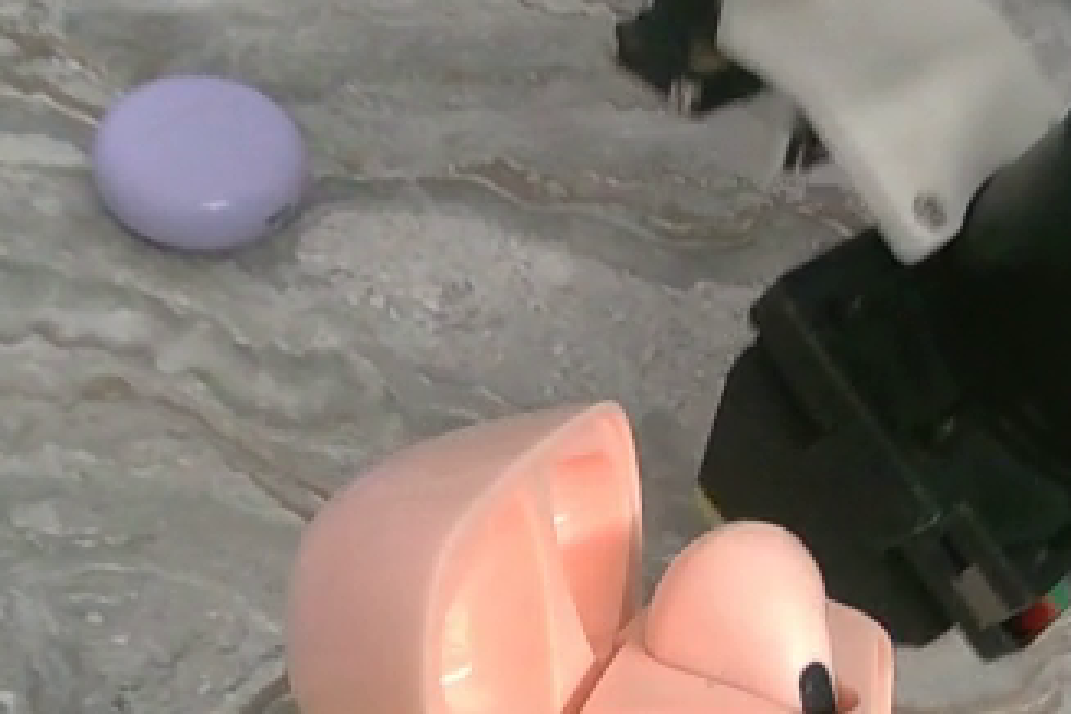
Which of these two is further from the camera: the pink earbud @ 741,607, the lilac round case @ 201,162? The lilac round case sits farther back.
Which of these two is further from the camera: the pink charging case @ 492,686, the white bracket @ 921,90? The white bracket sits farther back.
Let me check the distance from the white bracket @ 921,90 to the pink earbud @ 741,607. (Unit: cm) Looks like 14.5 cm.
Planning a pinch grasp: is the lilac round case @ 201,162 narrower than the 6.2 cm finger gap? yes
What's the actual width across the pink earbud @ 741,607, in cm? 1.2 cm or so.
